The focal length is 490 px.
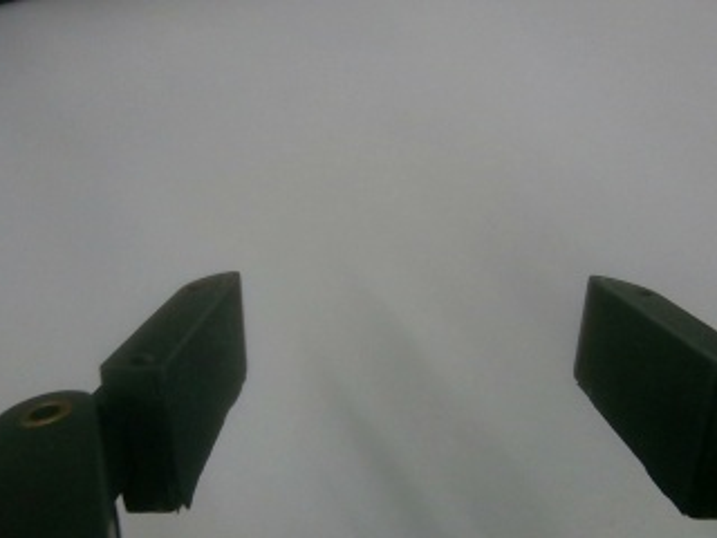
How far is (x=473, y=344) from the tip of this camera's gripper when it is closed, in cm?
10.0

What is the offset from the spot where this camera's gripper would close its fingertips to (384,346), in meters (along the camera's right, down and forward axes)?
(0.000, 0.025, 0.088)

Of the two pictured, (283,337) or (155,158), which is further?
(155,158)

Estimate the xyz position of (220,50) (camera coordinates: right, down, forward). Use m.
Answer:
(-0.082, -0.131, 0.292)

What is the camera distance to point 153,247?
0.730 ft

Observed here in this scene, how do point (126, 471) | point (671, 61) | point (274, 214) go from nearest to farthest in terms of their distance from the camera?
point (126, 471) → point (274, 214) → point (671, 61)

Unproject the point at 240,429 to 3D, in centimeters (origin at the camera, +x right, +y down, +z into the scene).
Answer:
(-4.4, 6.0, 18.3)

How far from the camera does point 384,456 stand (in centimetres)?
17.9

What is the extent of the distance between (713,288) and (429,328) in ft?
0.441

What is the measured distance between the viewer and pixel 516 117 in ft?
0.889

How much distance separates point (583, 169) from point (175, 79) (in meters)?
0.231

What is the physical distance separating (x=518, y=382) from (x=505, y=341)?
0.057 feet

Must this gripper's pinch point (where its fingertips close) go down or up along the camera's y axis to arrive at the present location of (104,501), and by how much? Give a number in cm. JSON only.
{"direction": "down", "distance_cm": 1.8}

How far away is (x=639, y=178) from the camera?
0.824 feet

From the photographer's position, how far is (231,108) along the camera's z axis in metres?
0.268

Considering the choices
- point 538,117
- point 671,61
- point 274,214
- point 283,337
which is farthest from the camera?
point 671,61

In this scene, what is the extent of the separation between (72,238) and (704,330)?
239 mm

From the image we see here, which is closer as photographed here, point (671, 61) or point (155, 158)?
point (155, 158)

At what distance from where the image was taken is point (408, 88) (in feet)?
0.919

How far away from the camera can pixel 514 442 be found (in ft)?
0.596

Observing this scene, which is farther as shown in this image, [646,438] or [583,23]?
[583,23]

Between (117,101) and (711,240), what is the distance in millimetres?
316

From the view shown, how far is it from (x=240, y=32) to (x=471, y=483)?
0.923 ft

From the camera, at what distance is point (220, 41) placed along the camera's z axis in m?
0.296

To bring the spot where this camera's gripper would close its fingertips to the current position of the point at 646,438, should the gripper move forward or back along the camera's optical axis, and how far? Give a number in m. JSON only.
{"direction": "back", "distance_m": 0.032}

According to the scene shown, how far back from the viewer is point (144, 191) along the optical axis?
239 mm

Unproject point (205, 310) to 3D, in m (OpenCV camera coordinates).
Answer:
(-0.026, 0.007, 0.082)
